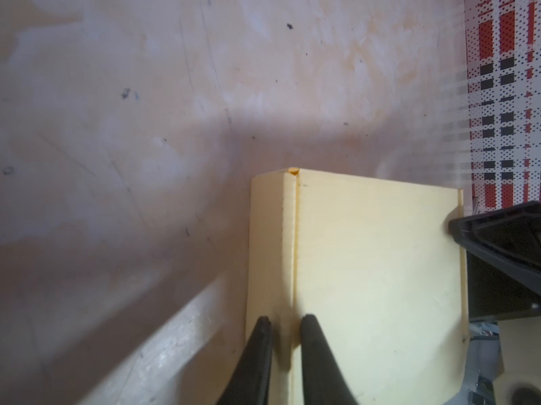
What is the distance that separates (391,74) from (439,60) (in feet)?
0.608

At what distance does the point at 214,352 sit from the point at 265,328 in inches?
1.95

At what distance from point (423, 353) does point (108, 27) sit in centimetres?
22.4

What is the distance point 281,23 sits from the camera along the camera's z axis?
135mm

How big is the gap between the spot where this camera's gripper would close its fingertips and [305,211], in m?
0.047

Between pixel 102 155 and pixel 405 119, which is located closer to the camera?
pixel 102 155

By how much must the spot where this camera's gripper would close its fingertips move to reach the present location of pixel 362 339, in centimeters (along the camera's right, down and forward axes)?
(4.1, 1.5, 2.0)

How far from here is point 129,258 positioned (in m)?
0.094

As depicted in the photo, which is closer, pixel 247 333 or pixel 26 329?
pixel 26 329

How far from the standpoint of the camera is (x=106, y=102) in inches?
3.41

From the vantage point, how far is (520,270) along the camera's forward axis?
0.446 feet

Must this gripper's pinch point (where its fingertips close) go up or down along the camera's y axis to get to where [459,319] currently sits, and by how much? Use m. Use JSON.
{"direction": "down", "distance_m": 0.033}

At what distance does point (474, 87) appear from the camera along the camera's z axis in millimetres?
505

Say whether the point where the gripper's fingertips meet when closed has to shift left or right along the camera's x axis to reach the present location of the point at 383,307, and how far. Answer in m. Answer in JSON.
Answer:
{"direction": "right", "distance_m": 0.056}

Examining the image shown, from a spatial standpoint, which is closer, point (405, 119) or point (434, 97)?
point (405, 119)

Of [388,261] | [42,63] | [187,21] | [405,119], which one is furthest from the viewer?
[405,119]

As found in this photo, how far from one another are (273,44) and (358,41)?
10.0 centimetres

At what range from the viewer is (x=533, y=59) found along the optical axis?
423mm

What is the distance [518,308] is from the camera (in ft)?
0.519

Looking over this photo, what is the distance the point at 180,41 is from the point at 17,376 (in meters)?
0.124

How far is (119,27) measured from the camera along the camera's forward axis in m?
0.088

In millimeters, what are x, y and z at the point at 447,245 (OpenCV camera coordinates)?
(125, 28, 153)

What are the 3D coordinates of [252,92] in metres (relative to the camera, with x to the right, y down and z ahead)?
(-0.009, -0.056, 0.125)

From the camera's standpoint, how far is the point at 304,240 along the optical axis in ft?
0.313

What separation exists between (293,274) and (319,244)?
0.017 metres

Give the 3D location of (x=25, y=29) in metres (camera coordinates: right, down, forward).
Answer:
(-0.074, -0.049, 0.074)

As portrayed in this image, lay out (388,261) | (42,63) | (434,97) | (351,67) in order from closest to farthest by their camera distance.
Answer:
(42,63), (388,261), (351,67), (434,97)
